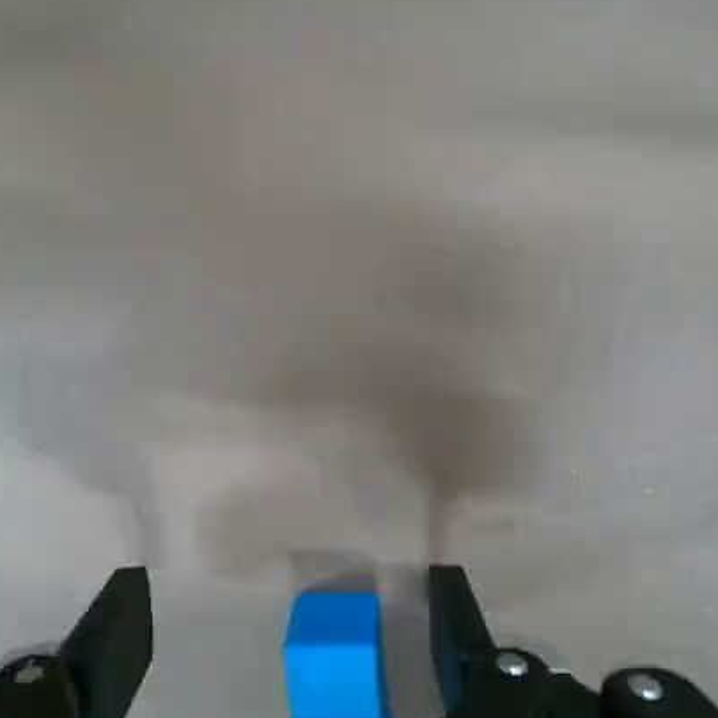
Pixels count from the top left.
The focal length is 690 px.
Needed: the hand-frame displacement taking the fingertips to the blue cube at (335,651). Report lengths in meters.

0.009 m right, 0.006 m down and 0.017 m back

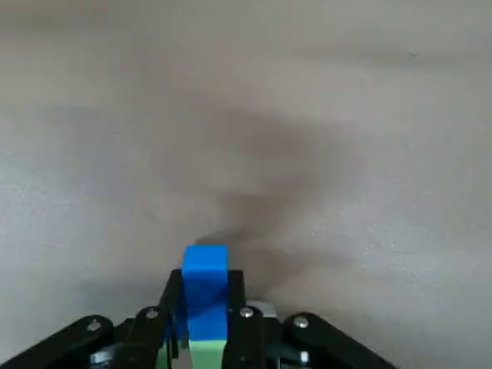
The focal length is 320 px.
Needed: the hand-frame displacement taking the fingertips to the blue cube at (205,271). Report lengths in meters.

0.000 m left, 0.015 m up and 0.020 m back

